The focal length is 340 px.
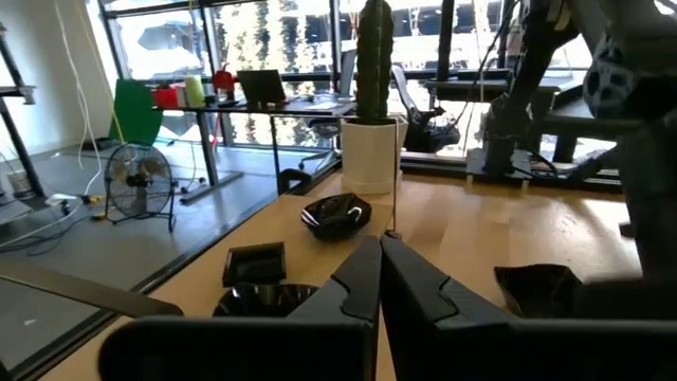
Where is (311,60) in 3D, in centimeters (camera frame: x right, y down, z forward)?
(-30.2, -133.2, 342.5)

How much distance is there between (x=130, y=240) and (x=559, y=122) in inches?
98.82

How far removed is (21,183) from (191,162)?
139.0 cm

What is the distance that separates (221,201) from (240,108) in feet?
2.956

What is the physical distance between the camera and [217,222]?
2521 mm

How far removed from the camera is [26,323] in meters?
1.601

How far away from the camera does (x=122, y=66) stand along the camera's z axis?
4066 mm

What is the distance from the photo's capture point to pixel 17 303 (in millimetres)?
1743

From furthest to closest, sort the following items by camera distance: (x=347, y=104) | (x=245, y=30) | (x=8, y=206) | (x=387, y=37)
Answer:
(x=245, y=30), (x=8, y=206), (x=347, y=104), (x=387, y=37)

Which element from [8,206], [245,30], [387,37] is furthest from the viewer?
[245,30]

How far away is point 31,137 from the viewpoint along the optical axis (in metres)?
3.810

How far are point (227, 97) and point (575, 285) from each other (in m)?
2.748

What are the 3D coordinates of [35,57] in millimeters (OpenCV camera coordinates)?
(-3346, -1486, 3702)

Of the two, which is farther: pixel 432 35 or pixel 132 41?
pixel 132 41

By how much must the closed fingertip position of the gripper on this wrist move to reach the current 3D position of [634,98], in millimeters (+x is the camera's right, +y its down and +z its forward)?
(193, -85, 125)

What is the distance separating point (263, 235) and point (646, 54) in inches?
16.90

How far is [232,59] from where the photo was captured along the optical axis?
3683mm

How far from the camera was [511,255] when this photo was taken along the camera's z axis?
1.560ft

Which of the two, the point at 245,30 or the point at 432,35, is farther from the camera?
the point at 245,30

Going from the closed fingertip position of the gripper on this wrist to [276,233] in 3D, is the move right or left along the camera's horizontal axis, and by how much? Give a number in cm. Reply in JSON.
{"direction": "left", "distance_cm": 10.1}

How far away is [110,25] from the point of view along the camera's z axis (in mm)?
3932

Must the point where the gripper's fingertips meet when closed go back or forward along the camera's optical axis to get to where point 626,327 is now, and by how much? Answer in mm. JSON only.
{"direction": "back", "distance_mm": 76}

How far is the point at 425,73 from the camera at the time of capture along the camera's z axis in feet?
10.159

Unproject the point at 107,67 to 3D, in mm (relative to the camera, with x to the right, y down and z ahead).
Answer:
(-2745, -1483, 3966)

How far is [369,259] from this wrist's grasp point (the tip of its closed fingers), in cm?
2.5

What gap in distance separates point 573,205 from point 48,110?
5069mm
